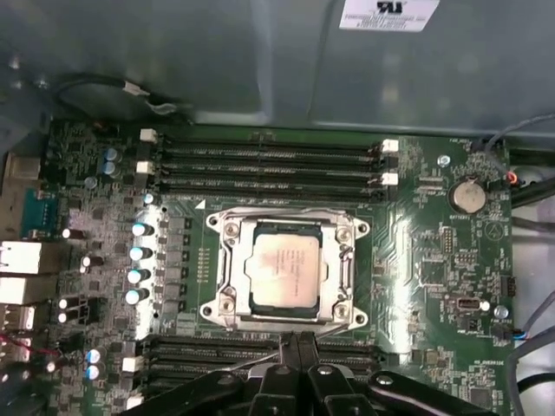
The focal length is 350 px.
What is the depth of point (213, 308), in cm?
21.0
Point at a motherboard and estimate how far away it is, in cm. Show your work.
Pixel: (212, 240)
Endpoints: (62, 268), (511, 268)
Size in pixels = 511 - 62 = 449 px
Actual size: about 28.3 cm
Depth = focal length * actual size / size in pixels = 350 * 28.3 / 449 = 22.1 cm
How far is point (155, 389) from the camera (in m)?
0.20
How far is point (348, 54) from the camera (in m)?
0.14
